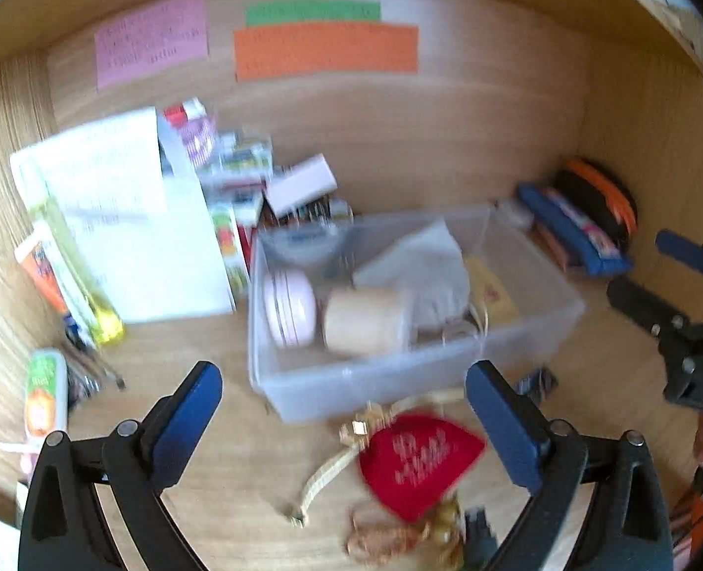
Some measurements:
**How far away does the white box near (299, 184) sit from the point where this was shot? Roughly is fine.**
29 centimetres

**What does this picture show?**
A gripper reaches into a wooden cabinet holding a clear plastic bin of small items, a red pouch, papers and other clutter, with colored notes on the back wall.

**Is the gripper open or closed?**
It is open.

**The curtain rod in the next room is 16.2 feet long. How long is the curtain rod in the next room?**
16.2 feet

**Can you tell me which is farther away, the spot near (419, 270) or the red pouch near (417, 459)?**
the spot near (419, 270)

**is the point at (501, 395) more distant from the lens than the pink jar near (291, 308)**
no

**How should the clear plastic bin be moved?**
Keep it level and lift it gently so the things inside don't tip out.

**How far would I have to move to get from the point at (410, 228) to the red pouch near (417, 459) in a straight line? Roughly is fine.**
21 centimetres

